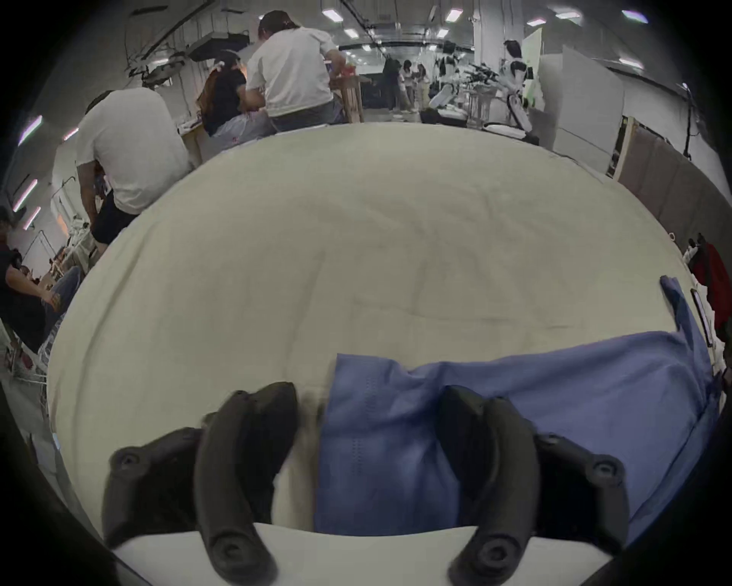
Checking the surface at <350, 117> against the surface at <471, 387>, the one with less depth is the surface at <471, 387>.
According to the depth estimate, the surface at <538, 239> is 16.9cm from the camera.
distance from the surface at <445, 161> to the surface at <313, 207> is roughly 24.6cm
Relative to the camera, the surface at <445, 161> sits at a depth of 30.7cm.
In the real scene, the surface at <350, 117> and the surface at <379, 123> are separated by 90.5cm, point to point.
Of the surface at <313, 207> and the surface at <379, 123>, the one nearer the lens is the surface at <313, 207>.
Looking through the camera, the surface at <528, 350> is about 10.6cm away.
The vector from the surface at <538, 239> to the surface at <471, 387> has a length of 17.1cm.
